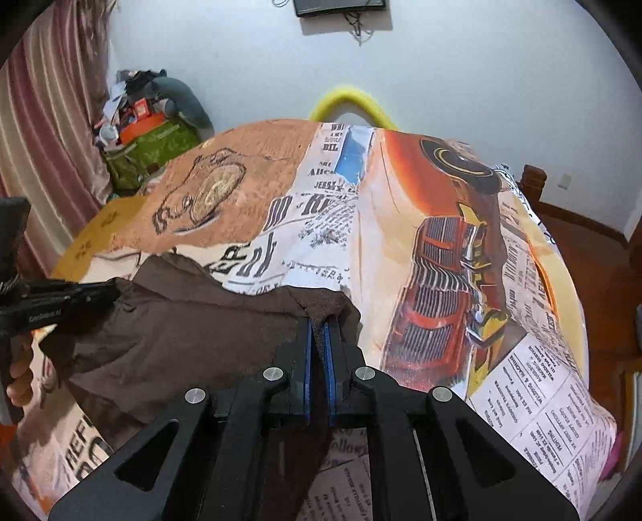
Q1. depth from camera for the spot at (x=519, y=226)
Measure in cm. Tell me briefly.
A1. The depth of the spot at (x=519, y=226) is 25.9 centimeters.

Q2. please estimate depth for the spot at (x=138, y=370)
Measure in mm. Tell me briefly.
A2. The spot at (x=138, y=370) sits 140 millimeters from the camera.

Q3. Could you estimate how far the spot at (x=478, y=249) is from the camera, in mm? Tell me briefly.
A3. The spot at (x=478, y=249) sits 240 millimeters from the camera.

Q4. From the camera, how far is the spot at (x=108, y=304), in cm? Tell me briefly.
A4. In camera coordinates, the spot at (x=108, y=304) has a depth of 18.1 centimeters.

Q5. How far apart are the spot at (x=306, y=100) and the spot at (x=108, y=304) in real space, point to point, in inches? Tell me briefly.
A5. The straight-line distance between the spot at (x=306, y=100) and the spot at (x=108, y=304) is 48.9 inches.

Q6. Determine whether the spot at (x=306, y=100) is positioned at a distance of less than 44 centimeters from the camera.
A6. No

